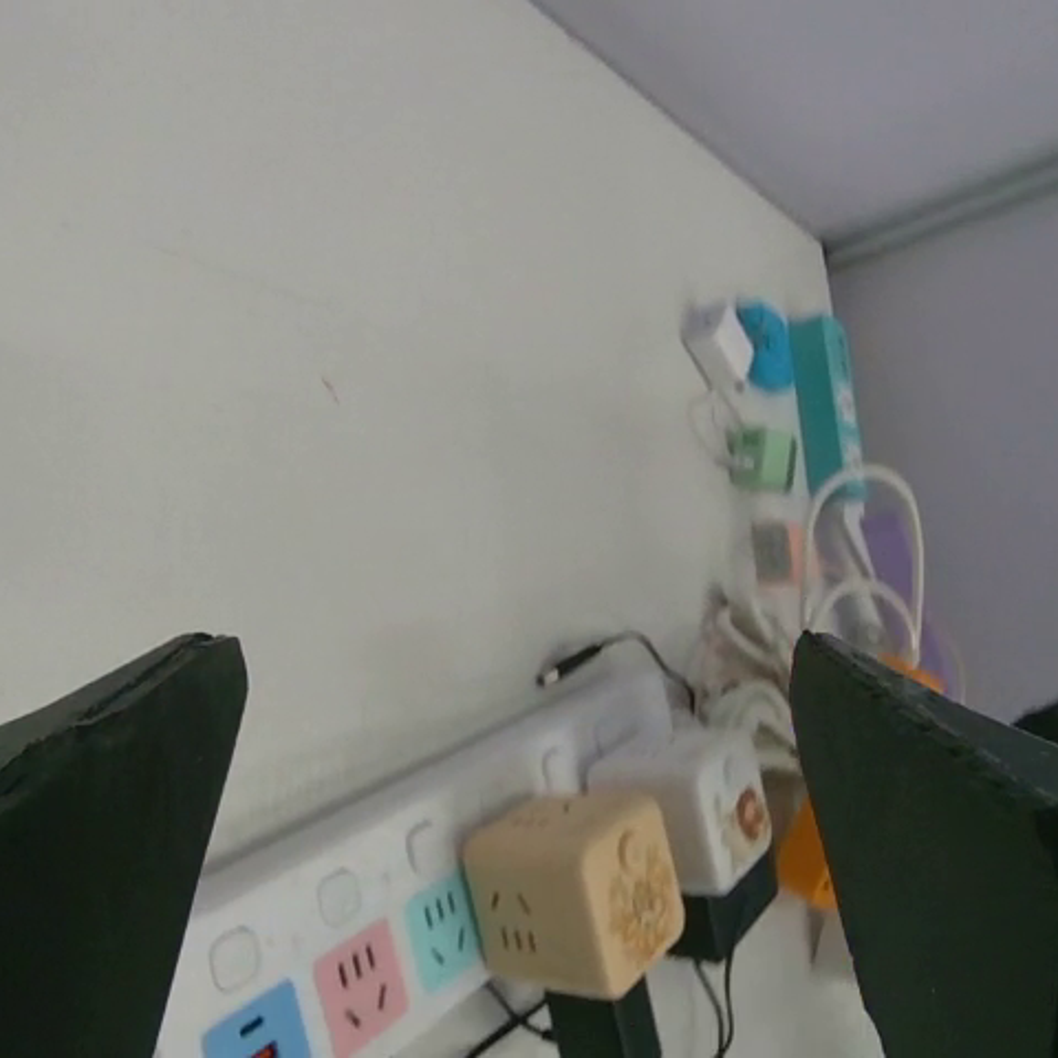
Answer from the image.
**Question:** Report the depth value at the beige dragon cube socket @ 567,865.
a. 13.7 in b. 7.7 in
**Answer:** a

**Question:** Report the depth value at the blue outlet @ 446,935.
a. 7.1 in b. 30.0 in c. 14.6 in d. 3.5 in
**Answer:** c

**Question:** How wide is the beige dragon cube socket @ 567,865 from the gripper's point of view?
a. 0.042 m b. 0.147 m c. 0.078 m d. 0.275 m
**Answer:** c

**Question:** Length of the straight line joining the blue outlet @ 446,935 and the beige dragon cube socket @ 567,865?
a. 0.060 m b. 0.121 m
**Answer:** a

